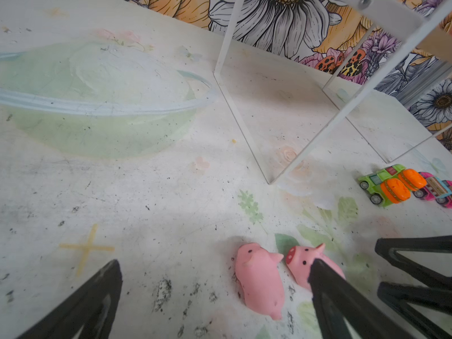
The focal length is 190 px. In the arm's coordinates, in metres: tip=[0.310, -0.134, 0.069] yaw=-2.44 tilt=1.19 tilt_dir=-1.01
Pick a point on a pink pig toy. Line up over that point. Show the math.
Pink pig toy: at (256, 271)
Where the gripper would land: (188, 292)
Error right in the image ~ 0.043 m
Error up in the image ~ 0.011 m
Image right, in the arm's axes = (cos(yaw), sin(yaw)) = (cos(-2.44), sin(-2.44)) = (-0.764, -0.645)
Image up, in the arm's axes = (-sin(yaw), cos(yaw)) = (0.645, -0.764)
Move = error right * image right + error up * image up = 0.043 * (-0.764, -0.645) + 0.011 * (0.645, -0.764) = (-0.026, -0.036) m
New position = tip + move = (0.310, -0.134) + (-0.026, -0.036) = (0.284, -0.170) m
Length of the move = sqrt((-0.026)**2 + (-0.036)**2) = 0.044 m
Lined up to begin with (within 0.02 m)? 0.044 >= 0.02, so no
